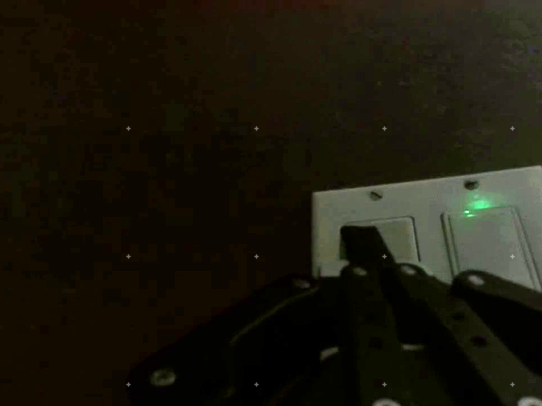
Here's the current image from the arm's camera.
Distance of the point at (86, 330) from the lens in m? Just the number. 0.224
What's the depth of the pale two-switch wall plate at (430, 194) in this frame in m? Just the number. 0.199
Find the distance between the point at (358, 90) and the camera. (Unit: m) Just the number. 0.250
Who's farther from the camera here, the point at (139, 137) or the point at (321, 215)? point at (139, 137)
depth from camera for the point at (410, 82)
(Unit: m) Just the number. 0.241
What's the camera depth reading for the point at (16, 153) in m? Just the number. 0.308
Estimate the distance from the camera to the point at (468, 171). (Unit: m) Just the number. 0.205
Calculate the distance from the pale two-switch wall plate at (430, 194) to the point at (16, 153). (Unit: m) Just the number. 0.286
